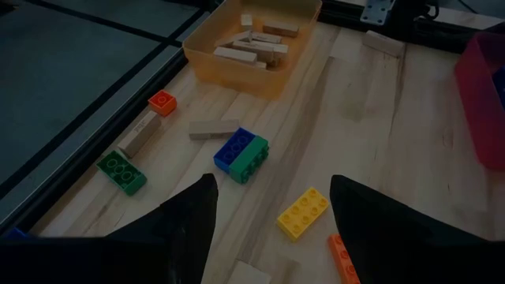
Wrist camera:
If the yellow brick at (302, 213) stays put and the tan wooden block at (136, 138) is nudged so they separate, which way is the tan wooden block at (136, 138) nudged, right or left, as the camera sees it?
left

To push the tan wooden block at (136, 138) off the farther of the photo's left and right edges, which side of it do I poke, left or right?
left

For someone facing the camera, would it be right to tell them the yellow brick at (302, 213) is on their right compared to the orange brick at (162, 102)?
no

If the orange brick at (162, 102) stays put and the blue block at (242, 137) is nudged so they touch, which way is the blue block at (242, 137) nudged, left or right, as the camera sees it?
left

